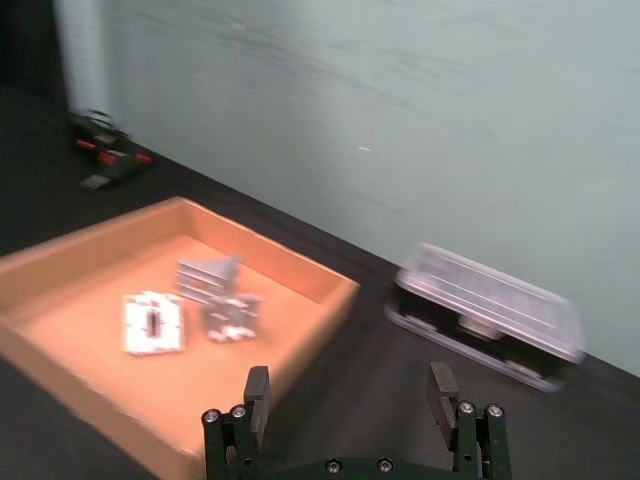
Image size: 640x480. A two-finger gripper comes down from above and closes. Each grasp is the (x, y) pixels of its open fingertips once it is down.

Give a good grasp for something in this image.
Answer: [[115, 330], [188, 329]]

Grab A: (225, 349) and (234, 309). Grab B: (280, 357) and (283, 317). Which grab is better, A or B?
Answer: A

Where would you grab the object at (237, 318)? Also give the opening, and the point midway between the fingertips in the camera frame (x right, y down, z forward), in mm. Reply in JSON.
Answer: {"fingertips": [[185, 333], [271, 322]], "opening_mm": 67, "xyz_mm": [-68, 67, 302]}

